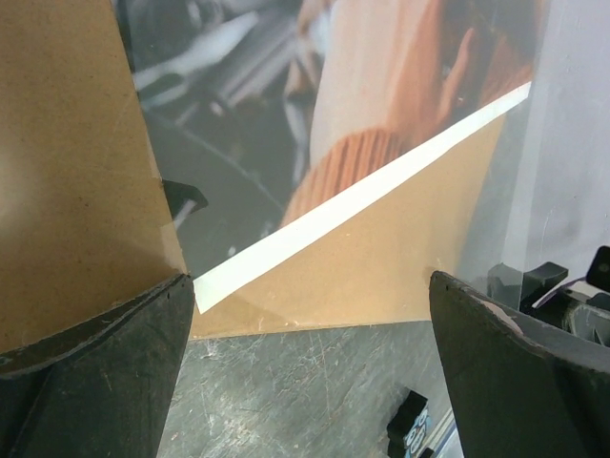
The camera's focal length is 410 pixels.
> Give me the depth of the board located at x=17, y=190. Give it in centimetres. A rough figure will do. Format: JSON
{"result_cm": 11}
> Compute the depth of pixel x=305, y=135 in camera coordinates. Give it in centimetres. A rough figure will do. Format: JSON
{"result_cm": 18}
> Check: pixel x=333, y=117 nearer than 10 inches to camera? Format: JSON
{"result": true}
